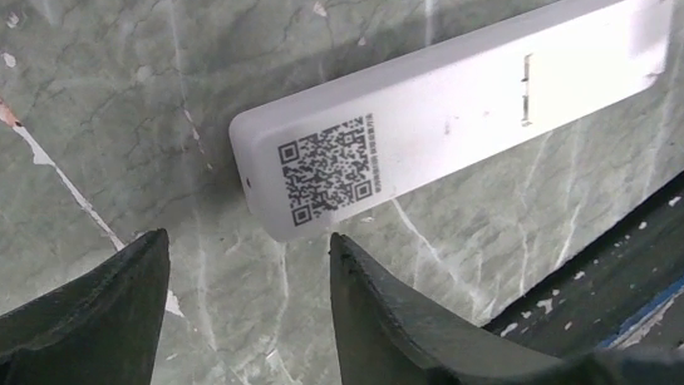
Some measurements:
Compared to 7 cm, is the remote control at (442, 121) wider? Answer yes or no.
No
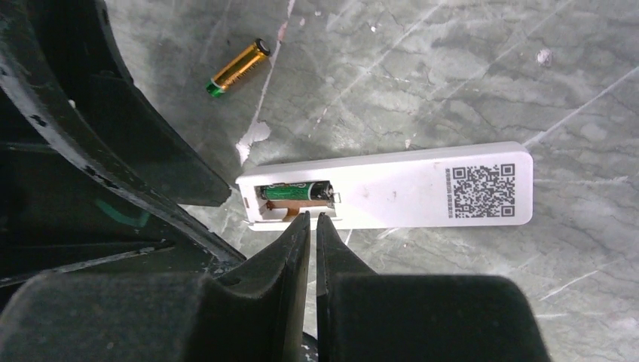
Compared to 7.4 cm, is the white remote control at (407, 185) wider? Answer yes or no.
No
